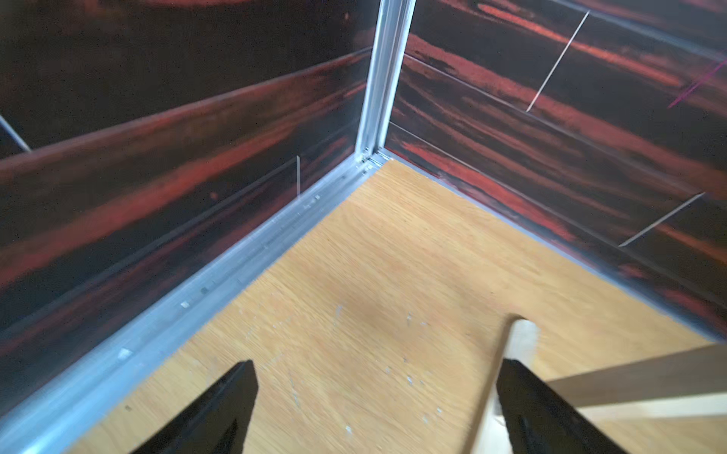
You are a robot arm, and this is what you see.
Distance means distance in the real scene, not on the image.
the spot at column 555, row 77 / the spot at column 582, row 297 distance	29.0 centimeters
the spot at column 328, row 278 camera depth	31.9 centimeters
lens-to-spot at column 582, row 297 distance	37.5 centimeters
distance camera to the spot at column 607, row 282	40.3 centimeters
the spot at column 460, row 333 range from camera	30.5 centimeters
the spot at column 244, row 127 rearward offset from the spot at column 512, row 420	19.9 centimeters
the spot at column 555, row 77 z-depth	32.1 centimeters
